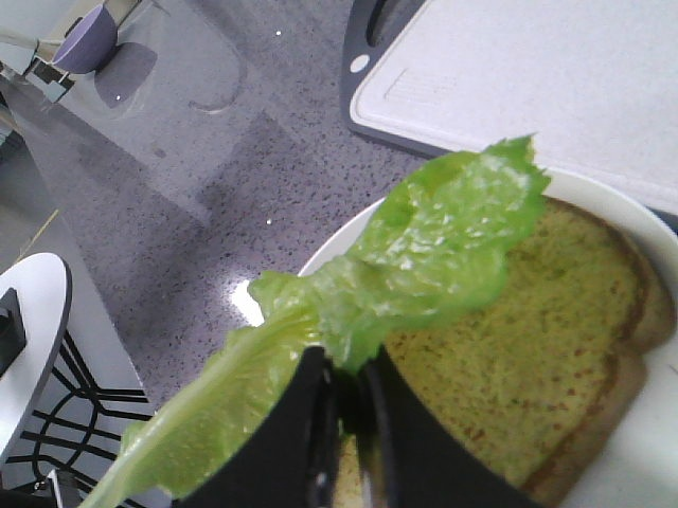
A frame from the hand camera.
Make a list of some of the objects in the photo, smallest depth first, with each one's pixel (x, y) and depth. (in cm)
1. white plate: [637, 467], 14.6 cm
2. toasted bread slice: [534, 382], 16.1 cm
3. white cutting board: [595, 83], 23.3 cm
4. purple bowl: [91, 42], 85.2 cm

